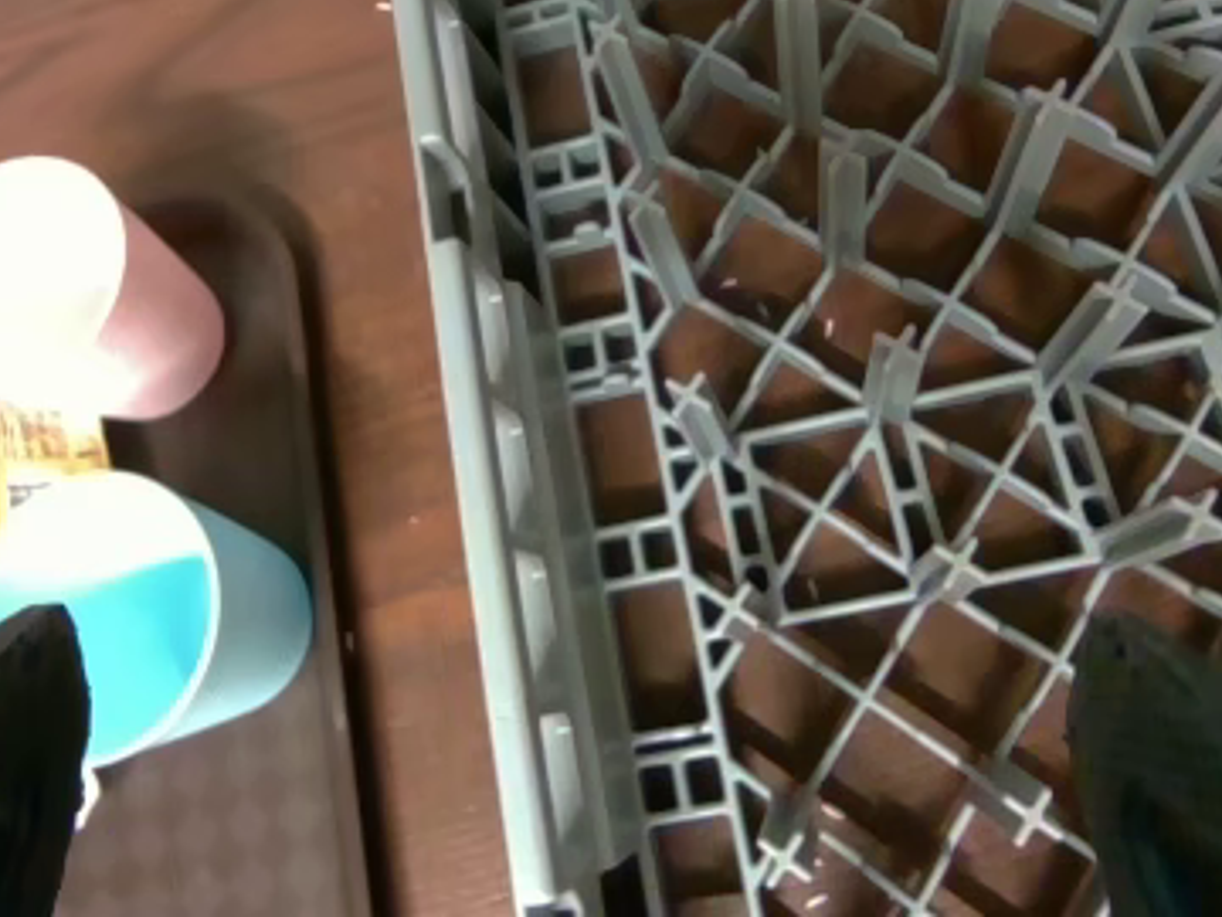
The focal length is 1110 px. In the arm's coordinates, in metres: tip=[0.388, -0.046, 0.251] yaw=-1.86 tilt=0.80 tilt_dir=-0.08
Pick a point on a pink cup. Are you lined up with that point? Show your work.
Pink cup: pixel (35, 307)
Going straight down, the gripper lands at: (778, 703)
Offset right in the image: about -0.236 m
Offset up in the image: about 0.124 m
Image right, in the arm's axes = (cos(yaw), sin(yaw)) = (cos(-1.86), sin(-1.86)) = (-0.285, -0.958)
Image up, in the arm's axes = (-sin(yaw), cos(yaw)) = (0.958, -0.285)
Move = offset right * image right + offset up * image up = -0.236 * (-0.285, -0.958) + 0.124 * (0.958, -0.285) = (0.186, 0.191) m
Goal = tip + move = (0.388, -0.046) + (0.186, 0.191) = (0.574, 0.145) m
Distance to move = sqrt(0.186^2 + 0.191^2) = 0.267 m
Lined up (within 0.02 m)? 0.267 >= 0.02, so no
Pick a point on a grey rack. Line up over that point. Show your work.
Grey rack: pixel (1016, 344)
Going straight down, the gripper lands at: (778, 703)
Offset right in the image: about 0.077 m
Offset up in the image: about 0.102 m
Image right, in the arm's axes = (cos(yaw), sin(yaw)) = (cos(-1.86), sin(-1.86)) = (-0.285, -0.958)
Image up, in the arm's axes = (-sin(yaw), cos(yaw)) = (0.958, -0.285)
Move = offset right * image right + offset up * image up = 0.077 * (-0.285, -0.958) + 0.102 * (0.958, -0.285) = (0.076, -0.103) m
Goal = tip + move = (0.388, -0.046) + (0.076, -0.103) = (0.464, -0.149) m
Distance to move = sqrt(0.076^2 + (-0.103)^2) = 0.128 m
Lined up before the move (within 0.02 m)? 0.128 >= 0.02, so no
